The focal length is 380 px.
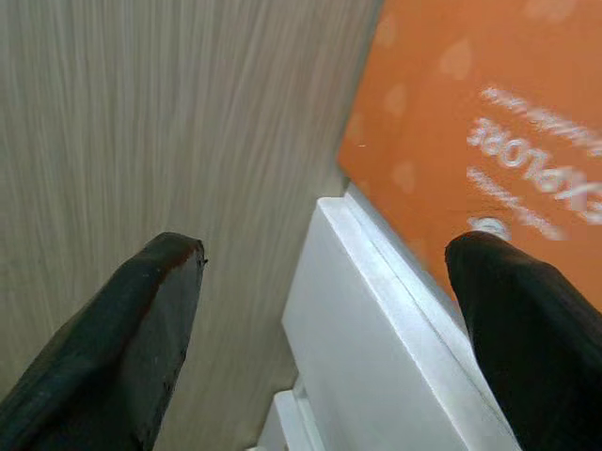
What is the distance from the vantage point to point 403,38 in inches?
6.85

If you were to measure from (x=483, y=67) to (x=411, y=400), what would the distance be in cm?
13.2

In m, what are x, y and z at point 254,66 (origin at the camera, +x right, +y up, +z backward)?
(-0.023, 0.073, -0.183)

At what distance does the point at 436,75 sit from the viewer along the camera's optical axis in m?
0.158

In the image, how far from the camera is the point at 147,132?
0.187 m

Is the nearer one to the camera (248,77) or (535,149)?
(535,149)

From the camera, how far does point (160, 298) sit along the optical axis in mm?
70

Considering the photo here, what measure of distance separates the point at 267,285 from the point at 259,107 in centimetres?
13.6

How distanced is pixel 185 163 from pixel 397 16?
0.409 feet

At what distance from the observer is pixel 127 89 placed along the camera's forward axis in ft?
0.564

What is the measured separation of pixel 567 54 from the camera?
0.113 meters

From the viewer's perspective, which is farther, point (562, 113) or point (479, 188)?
point (479, 188)

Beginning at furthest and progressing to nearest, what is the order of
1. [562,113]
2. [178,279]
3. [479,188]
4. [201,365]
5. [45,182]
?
[201,365] > [45,182] > [479,188] > [562,113] > [178,279]

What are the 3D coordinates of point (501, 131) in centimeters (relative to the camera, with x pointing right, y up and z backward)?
(6.9, 3.1, -13.3)

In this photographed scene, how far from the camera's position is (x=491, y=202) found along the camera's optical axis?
0.138m

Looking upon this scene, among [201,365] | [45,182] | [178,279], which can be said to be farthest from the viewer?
[201,365]

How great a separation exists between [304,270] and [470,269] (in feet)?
0.593

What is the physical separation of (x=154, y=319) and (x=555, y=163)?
0.119 m

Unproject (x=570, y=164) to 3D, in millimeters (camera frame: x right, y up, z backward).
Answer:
(79, 16, -114)

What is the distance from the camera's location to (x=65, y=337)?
0.058 m

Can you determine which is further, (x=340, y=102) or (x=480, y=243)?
(x=340, y=102)

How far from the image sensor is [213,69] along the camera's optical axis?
0.584 feet

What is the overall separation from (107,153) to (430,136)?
15.0 centimetres
